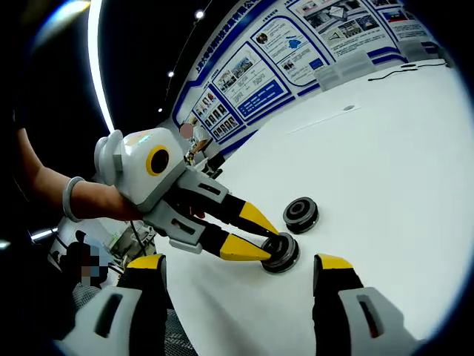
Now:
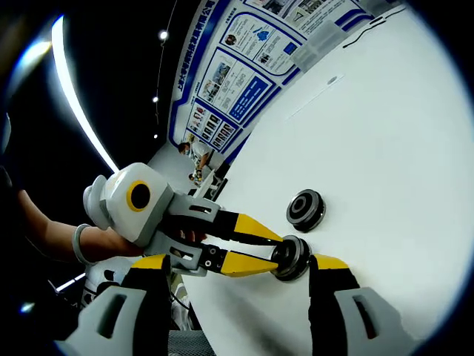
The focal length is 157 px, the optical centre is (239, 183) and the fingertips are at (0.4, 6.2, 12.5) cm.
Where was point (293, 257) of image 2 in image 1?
[284, 252]
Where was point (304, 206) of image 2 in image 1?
[302, 211]
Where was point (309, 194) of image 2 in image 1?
[307, 202]
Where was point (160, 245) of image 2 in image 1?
[162, 214]
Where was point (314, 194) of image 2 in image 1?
[312, 203]
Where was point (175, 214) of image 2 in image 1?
[183, 188]
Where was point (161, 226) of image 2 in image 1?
[166, 196]
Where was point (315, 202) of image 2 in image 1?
[312, 210]
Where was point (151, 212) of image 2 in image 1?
[162, 180]
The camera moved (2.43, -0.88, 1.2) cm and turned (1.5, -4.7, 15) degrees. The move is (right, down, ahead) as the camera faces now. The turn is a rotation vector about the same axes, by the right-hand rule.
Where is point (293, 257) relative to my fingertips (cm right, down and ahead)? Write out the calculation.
In image 1: (284, 252)
Lens distortion: noticeable, but triangulation still works here
Without the rotation = (284, 252) rotated by (-1.5, 4.7, -15) degrees = (317, 243)
Shift in x = 317 − 293 = 24 px
Pixels from centre = 317 − 239 = 78 px
Depth = (focal length × move right − pixels from centre × move ahead) ÷ shift = (157 × 2.43 − 78 × 1.2) ÷ 24 = (381.51 − 93.6) ÷ 24 = 287.91 ÷ 24 = 12.0 cm
Right of the camera ≈ 4.6 cm
Down from the camera ≈ 6.4 cm
Offset = (right, down, depth) − fingertips = (4.6, 6.4, 12.0) − (0.4, 6.2, 12.5) = (4.2, 0.2, -0.5) cm
Between the fingers? maybe
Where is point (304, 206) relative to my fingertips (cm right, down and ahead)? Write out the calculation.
In image 1: (302, 211)
Lens distortion: small
Without the rotation = (302, 211) rotated by (-1.5, 4.7, -15) degrees = (324, 197)
Shift in x = 324 − 304 = 20 px
Pixels from centre = 324 − 239 = 85 px
Depth = (focal length × move right − pixels from centre × move ahead) ÷ shift = (157 × 2.43 − 85 × 1.2) ÷ 20 = (381.51 − 102) ÷ 20 = 279.51 ÷ 20 = 14.0 cm
Right of the camera ≈ 6.2 cm
Down from the camera ≈ 2.2 cm
Offset = (right, down, depth) − fingertips = (6.2, 2.2, 14.0) − (0.4, 6.2, 12.5) = (5.8, -4.0, 1.5) cm
Between the fingers? no
